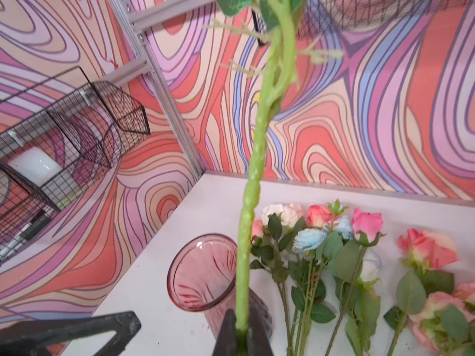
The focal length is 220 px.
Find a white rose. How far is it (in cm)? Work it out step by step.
Pixel: (274, 209)
Opposite edges: (261, 219), (281, 204)
Apparent size = √((281 - 261)² + (219 - 204)²) = 25 px
Actual size ≈ 6.0 cm
Distance from the camera = focal length × actual size / apparent size = 220 × 6.0 / 25 = 52.8 cm
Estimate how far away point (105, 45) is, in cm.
54.9
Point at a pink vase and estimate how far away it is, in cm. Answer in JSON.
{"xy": [202, 272], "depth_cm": 31.8}
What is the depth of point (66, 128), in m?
0.49
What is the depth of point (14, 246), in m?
0.36
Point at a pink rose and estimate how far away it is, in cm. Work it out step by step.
Pixel: (428, 249)
Opposite edges: (424, 265), (431, 232)
Apparent size = √((431 - 424)² + (265 - 232)²) = 34 px
Actual size ≈ 5.4 cm
Distance from the camera = focal length × actual size / apparent size = 220 × 5.4 / 34 = 34.9 cm
